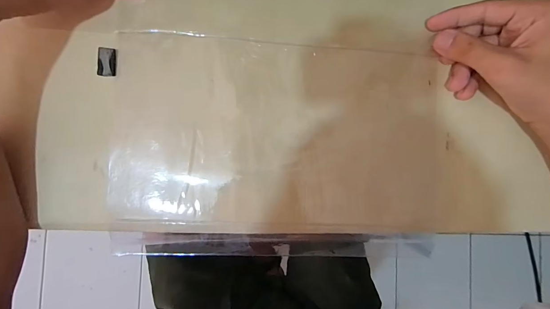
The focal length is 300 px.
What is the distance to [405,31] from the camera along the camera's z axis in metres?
0.280

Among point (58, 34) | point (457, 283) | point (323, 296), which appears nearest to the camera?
point (58, 34)

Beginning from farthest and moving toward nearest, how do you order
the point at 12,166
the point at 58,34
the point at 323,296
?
the point at 323,296 > the point at 58,34 > the point at 12,166

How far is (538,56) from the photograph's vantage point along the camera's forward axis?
0.226 m

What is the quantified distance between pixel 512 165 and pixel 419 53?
0.142 meters

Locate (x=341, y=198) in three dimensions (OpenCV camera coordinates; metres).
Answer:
(0.061, 0.041, 0.280)

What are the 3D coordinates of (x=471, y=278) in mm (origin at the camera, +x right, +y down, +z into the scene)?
(815, 515, 1261)

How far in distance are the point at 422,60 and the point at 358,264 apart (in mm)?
365

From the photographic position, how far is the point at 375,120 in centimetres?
28.1

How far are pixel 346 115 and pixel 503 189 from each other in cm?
16.9

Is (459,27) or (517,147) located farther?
(517,147)

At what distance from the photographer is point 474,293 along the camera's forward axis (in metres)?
1.255

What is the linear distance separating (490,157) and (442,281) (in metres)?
1.148

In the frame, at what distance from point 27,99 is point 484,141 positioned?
40.3 centimetres

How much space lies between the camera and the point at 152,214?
9.90 inches

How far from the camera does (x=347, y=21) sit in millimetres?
272

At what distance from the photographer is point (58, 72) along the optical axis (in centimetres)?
23.4

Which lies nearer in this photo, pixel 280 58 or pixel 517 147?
pixel 280 58

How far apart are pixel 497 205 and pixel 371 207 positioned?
0.400 ft

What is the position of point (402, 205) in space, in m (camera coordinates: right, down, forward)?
(0.120, 0.048, 0.284)

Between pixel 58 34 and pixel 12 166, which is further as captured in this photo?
pixel 58 34

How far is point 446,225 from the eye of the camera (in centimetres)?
28.6

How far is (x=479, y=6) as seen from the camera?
0.247 m
